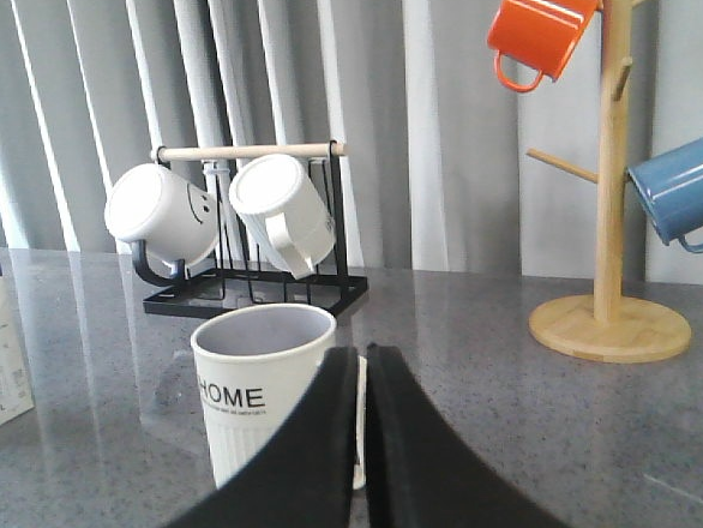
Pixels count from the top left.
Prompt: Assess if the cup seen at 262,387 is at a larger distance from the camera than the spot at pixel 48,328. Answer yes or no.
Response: no

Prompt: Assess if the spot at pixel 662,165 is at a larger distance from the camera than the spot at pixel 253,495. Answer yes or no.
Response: yes

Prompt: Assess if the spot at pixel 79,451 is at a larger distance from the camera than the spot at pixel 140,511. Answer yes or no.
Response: yes

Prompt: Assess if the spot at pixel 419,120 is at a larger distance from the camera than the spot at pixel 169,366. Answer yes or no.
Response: yes

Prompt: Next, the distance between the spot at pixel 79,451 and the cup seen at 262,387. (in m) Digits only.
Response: 0.191

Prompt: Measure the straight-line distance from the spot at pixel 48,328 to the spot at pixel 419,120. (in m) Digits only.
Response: 0.476

